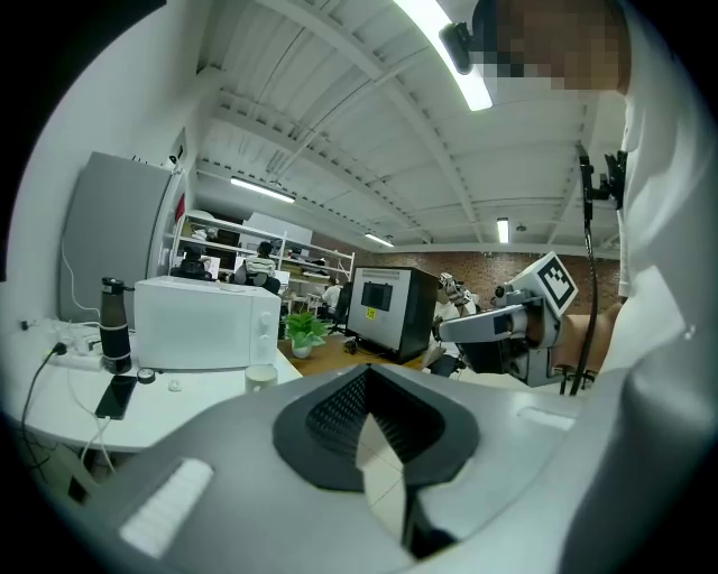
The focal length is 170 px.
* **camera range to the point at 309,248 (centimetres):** 383
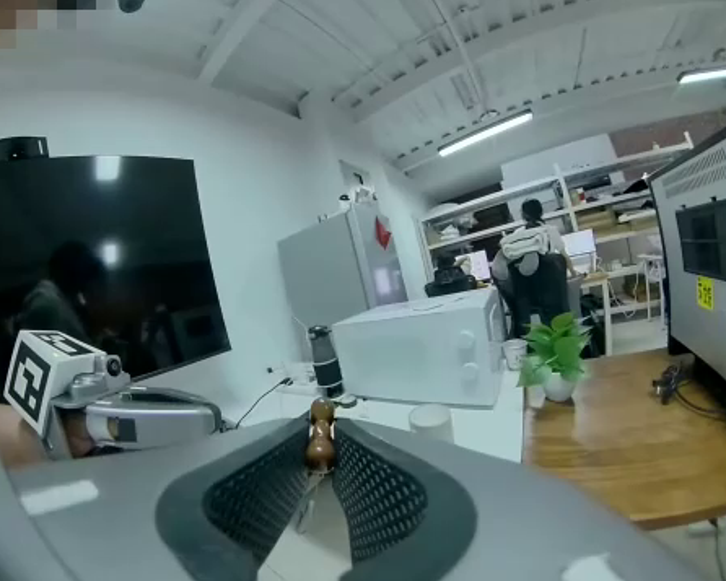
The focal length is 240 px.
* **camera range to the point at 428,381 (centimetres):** 62
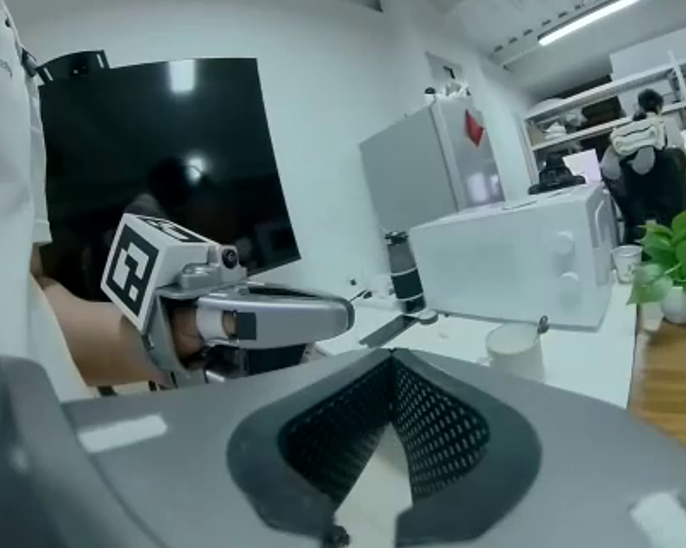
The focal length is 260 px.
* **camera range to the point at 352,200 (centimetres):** 137
